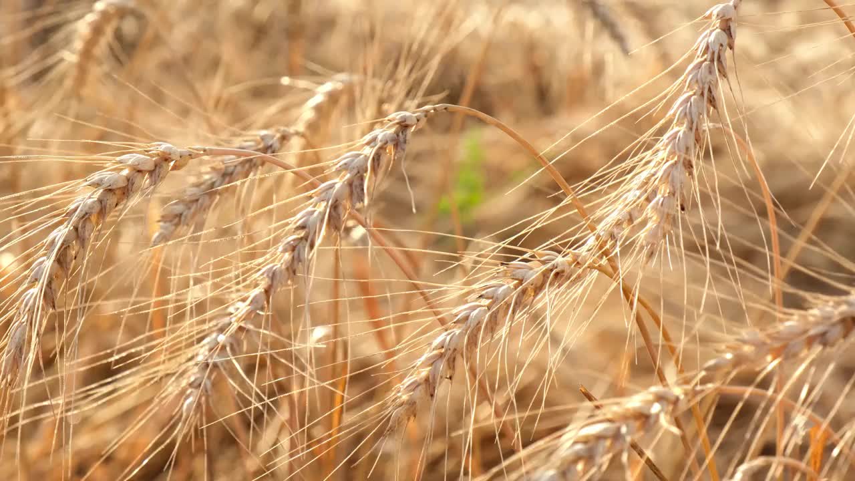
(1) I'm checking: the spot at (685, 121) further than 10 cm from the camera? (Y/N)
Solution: Y.
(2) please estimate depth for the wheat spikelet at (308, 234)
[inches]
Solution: ~10.6 in.
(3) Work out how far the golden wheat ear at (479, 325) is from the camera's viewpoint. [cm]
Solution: ~27.1 cm.
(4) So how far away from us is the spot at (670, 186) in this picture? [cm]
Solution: ~26.4 cm.
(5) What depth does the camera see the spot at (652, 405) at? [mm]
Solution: ~240 mm.
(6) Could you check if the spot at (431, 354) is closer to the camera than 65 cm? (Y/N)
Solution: Y.
